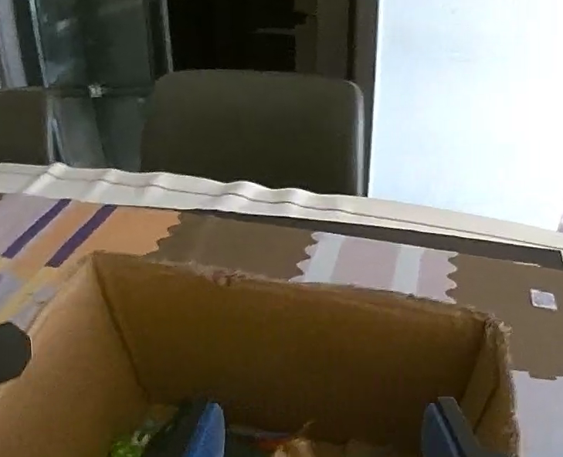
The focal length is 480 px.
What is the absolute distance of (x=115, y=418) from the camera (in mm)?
297

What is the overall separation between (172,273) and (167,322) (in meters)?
0.040

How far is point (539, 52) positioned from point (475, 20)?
0.609 ft

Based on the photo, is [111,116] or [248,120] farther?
[111,116]

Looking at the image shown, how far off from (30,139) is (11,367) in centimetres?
80.2

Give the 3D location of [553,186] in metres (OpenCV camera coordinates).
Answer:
(0.784, -0.140, 1.224)

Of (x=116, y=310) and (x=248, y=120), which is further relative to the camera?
(x=248, y=120)

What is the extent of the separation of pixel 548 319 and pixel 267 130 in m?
0.484

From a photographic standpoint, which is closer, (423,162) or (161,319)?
(161,319)

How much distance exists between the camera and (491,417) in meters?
0.187

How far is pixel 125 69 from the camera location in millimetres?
1670

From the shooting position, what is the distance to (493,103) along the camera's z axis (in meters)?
1.166

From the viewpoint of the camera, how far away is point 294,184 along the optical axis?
0.721 m

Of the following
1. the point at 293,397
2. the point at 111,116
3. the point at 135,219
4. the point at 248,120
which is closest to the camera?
the point at 293,397

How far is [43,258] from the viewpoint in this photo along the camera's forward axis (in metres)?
0.528

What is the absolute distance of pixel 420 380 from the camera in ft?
0.805

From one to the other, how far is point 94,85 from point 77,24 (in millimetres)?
264

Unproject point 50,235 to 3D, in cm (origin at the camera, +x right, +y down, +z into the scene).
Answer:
(-30.1, 0.2, 56.9)

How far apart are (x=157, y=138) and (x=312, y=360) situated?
607 mm

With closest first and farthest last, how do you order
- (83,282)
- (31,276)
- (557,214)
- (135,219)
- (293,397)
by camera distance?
1. (83,282)
2. (293,397)
3. (31,276)
4. (135,219)
5. (557,214)

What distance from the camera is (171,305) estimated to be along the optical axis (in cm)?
26.7

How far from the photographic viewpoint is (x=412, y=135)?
4.255ft

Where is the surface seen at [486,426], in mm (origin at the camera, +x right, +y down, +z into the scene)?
(94, 90, 191)
